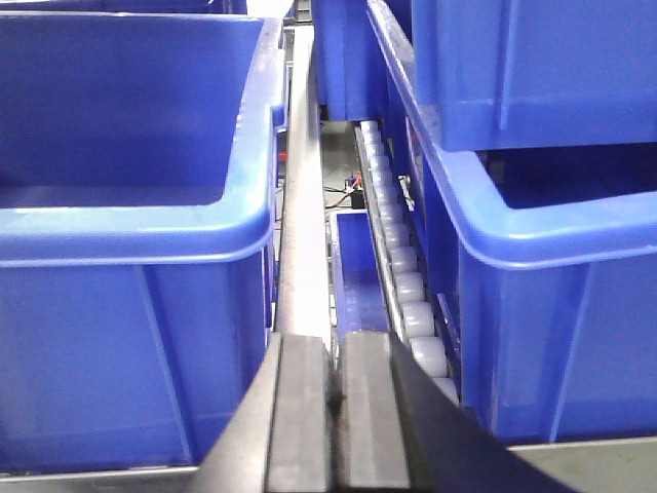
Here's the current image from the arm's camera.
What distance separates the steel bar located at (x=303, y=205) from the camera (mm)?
486
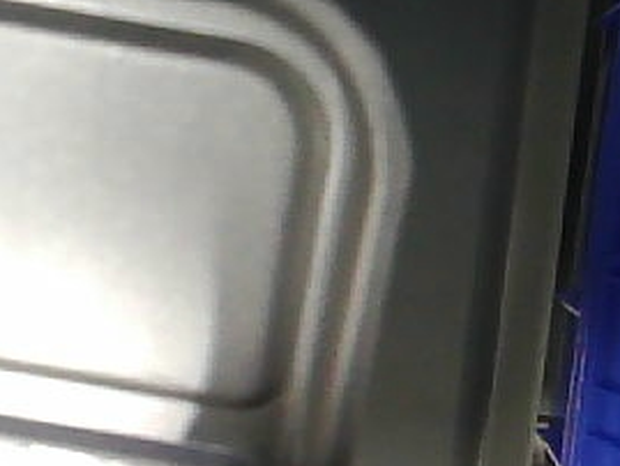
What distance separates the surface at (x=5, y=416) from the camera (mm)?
127
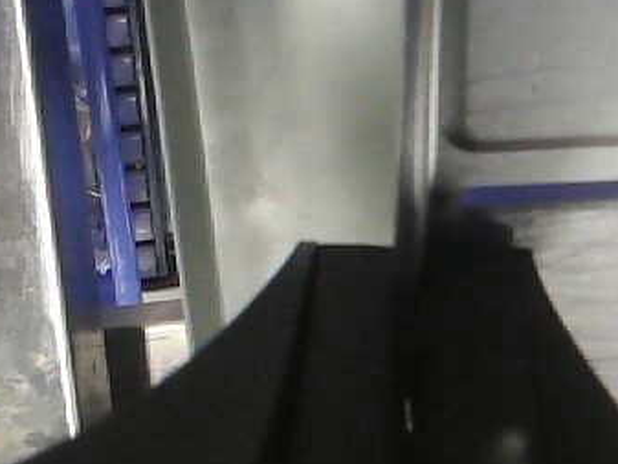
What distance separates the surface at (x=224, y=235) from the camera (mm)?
273
